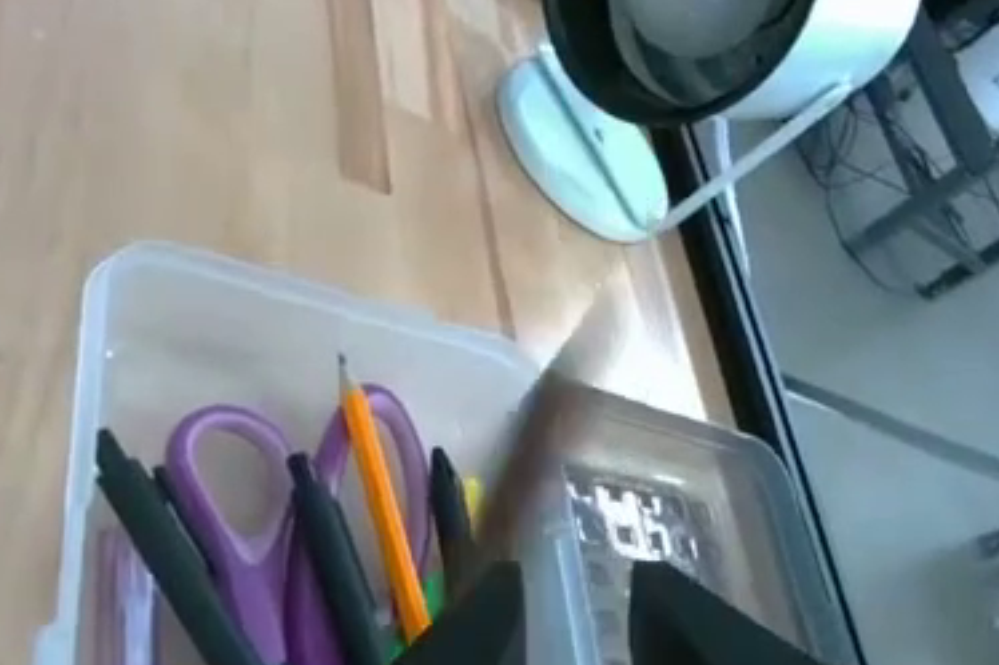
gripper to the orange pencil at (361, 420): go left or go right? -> left
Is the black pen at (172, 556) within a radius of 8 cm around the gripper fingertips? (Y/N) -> N
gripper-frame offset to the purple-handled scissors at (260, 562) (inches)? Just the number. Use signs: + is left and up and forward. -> +3.0, -1.8, +4.0
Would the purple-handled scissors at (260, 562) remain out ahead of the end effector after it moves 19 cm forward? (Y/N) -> N
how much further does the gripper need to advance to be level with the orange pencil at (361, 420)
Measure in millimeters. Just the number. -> 137
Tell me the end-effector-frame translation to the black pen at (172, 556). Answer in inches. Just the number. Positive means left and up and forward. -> +3.6, -1.5, +3.5
